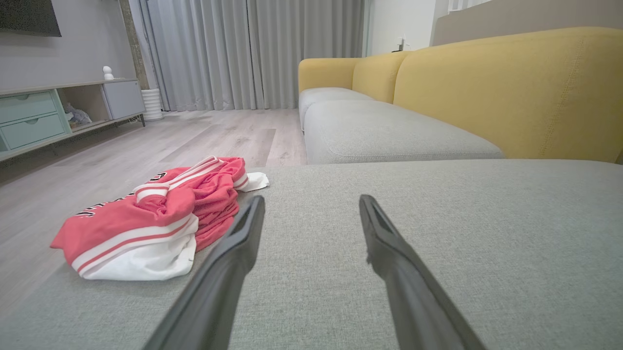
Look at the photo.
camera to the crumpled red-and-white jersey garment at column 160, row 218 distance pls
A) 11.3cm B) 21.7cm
B) 21.7cm
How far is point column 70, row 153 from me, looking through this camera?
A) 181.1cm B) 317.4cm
A) 181.1cm
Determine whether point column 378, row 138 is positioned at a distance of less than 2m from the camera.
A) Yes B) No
A) Yes
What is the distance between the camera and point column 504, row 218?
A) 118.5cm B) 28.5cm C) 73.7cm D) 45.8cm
B) 28.5cm
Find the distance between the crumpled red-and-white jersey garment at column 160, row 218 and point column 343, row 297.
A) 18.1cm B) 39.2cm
A) 18.1cm
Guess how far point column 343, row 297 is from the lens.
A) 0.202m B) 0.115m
A) 0.202m
